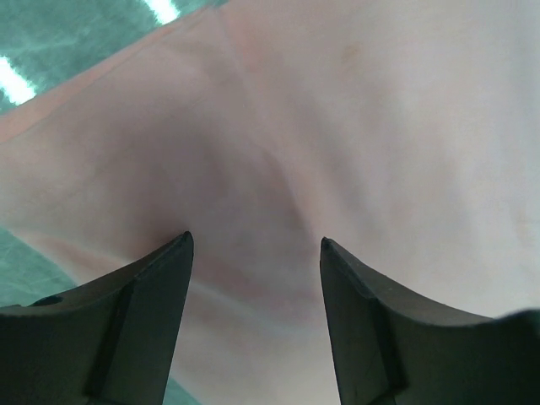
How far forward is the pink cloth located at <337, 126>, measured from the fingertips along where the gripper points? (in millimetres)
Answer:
47
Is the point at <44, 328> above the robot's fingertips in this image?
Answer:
No.
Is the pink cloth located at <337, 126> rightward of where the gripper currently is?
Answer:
Yes.
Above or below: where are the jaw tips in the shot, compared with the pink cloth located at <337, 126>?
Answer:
Below.
